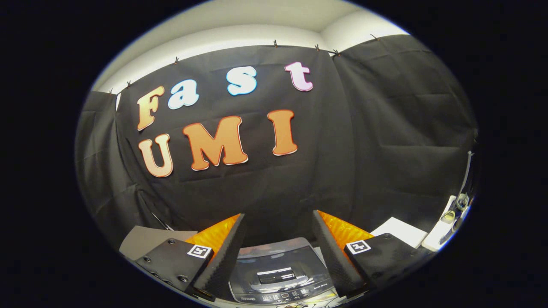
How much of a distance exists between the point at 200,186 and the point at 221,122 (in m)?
0.508

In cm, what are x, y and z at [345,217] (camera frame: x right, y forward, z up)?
(61.3, 106.1, -60.4)

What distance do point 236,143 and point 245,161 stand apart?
0.459 ft

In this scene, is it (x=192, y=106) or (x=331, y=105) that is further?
(x=331, y=105)

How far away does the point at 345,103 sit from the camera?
957mm

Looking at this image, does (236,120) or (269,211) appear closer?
(236,120)

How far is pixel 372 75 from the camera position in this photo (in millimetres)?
732

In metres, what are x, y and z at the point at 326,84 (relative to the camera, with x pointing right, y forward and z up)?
(0.382, 0.908, 0.676)

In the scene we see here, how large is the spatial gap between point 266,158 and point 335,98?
0.750 metres

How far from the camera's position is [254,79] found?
80.3 centimetres

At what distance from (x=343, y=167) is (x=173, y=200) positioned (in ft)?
4.500

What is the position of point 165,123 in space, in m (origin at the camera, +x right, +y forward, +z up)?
(-0.782, 0.717, 0.288)

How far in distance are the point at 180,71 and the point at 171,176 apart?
3.085ft

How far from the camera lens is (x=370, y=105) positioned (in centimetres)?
82.8

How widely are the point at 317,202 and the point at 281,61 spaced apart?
4.214 feet

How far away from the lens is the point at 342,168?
3.275ft

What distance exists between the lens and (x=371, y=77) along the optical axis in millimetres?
742

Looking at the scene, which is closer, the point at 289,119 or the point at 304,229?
the point at 289,119

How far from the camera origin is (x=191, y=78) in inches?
27.82

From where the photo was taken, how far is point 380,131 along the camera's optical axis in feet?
2.692

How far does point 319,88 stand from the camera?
0.902 metres
